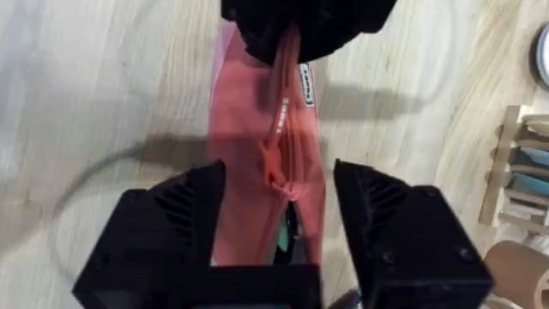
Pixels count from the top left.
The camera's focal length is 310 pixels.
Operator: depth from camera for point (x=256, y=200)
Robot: 22.1 centimetres
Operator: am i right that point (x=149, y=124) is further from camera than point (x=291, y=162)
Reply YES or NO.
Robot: YES
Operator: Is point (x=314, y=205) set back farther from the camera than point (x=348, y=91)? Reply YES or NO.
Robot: NO
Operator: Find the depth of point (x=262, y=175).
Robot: 21.3 centimetres
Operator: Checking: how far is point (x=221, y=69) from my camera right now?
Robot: 23.1 centimetres
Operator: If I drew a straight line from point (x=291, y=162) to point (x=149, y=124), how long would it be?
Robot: 13.4 centimetres
